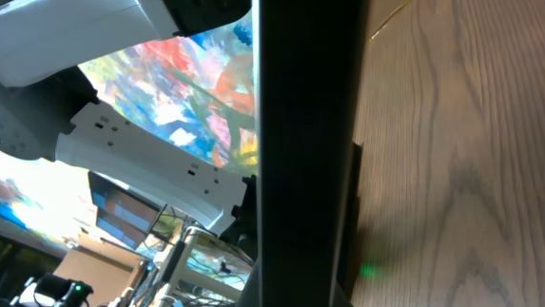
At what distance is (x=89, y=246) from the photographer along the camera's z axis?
146.74 inches

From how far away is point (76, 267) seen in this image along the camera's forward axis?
3.641 metres

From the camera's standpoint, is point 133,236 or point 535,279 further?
point 133,236

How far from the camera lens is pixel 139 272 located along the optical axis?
3669mm

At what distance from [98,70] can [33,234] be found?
4183mm

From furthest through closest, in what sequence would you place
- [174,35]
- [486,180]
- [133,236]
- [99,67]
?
1. [133,236]
2. [99,67]
3. [486,180]
4. [174,35]

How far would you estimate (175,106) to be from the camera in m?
1.205

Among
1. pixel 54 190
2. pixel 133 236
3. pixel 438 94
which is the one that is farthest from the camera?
pixel 54 190

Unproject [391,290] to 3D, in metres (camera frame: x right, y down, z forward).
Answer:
(0.126, 0.145, 0.322)

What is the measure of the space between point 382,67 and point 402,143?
24.4 cm

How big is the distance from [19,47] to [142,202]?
1.619m

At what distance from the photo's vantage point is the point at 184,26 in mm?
196

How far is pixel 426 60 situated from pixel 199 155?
1120 mm

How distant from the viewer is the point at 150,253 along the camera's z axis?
9.049 ft

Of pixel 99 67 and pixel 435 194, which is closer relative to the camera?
pixel 435 194

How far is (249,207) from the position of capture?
35.8 cm

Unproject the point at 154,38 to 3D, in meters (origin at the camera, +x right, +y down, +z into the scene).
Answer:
(-0.080, -0.078, 0.210)

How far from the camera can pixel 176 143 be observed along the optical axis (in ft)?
4.596

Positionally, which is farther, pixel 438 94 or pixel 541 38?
pixel 438 94

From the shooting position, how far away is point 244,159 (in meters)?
1.358

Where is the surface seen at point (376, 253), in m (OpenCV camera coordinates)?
(0.126, 0.121, 0.370)

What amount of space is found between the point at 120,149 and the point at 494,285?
362 mm

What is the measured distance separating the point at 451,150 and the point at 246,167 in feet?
3.630
